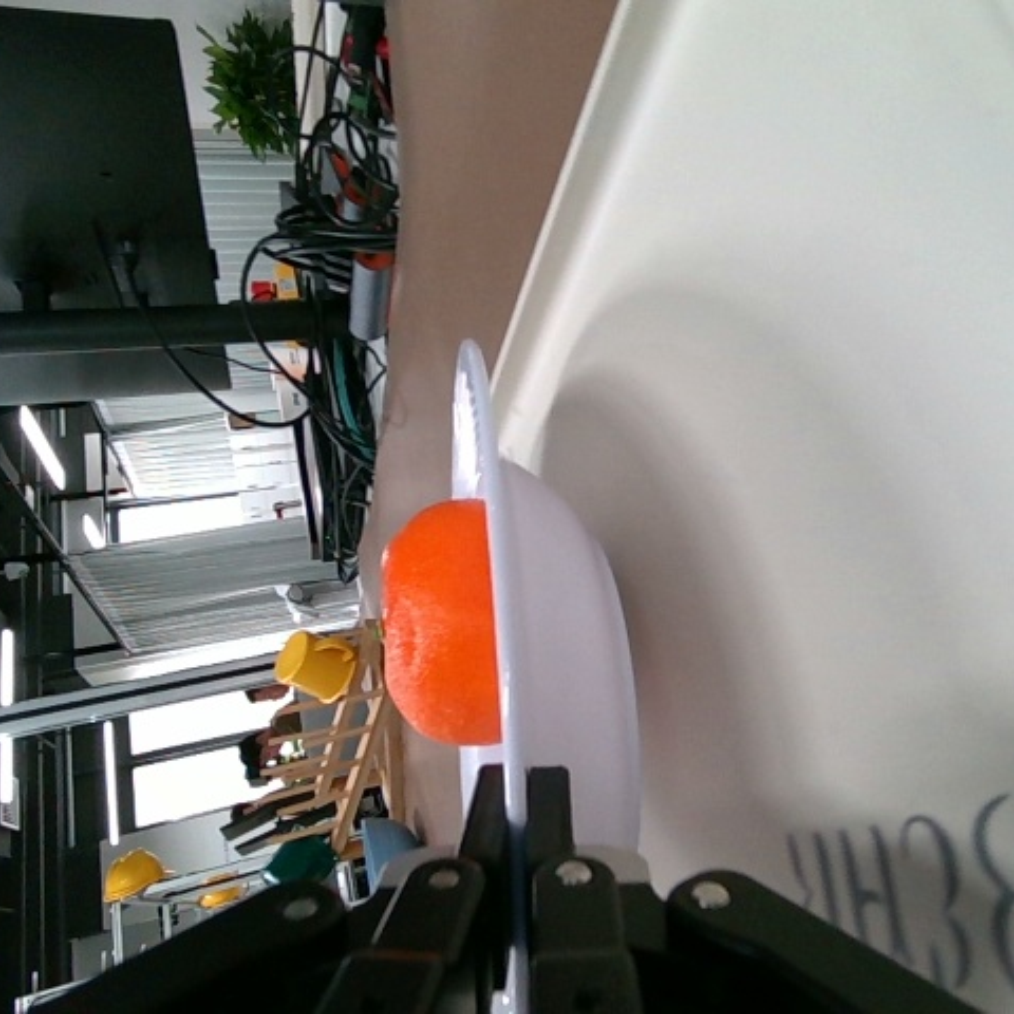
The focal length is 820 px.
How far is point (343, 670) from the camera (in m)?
0.968
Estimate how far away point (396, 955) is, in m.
0.093
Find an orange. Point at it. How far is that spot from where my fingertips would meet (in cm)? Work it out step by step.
Where the fingertips would meet: at (527, 808), depth ≈ 16.4 cm
Orange: at (438, 575), depth ≈ 22.0 cm
Ahead = object depth - fingertip depth = 22.0 - 16.4 = 5.6 cm
Right of the fingertips ≈ -2.8 cm
Down from the fingertips ≈ -4.2 cm
Distance = √(ahead² + right² + down²) = √(5.6² + (-2.8)² + (-4.2)²) = 7.5 cm
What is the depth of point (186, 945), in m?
0.101
